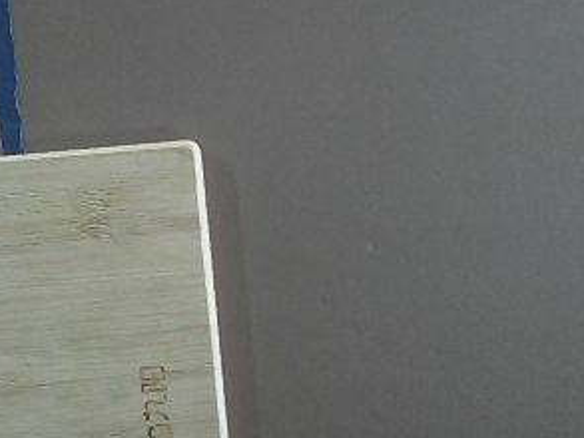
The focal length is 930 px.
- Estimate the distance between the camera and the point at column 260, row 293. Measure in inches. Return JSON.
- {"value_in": 14.9}
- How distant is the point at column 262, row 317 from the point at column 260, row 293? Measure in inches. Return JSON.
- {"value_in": 0.4}
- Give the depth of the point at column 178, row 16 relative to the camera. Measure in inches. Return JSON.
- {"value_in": 14.5}
